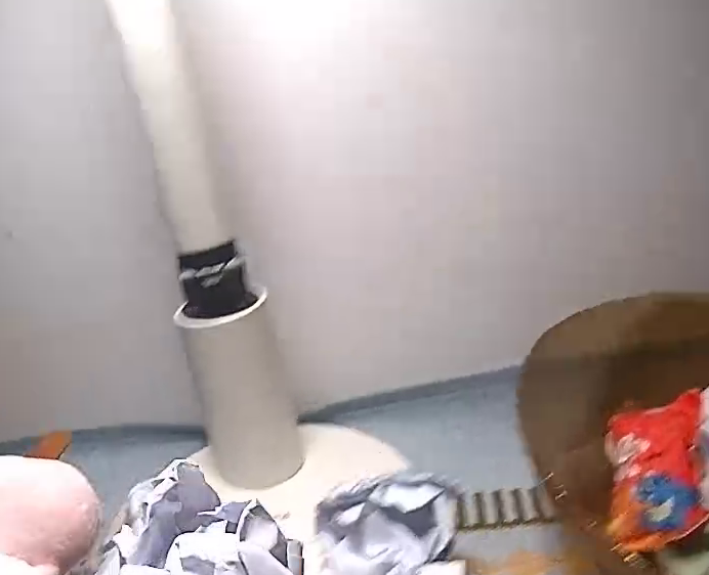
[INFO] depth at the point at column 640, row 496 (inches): 10
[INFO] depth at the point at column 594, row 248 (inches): 15
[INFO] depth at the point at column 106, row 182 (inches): 14
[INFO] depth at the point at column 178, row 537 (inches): 4
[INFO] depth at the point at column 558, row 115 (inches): 14
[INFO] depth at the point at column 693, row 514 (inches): 9
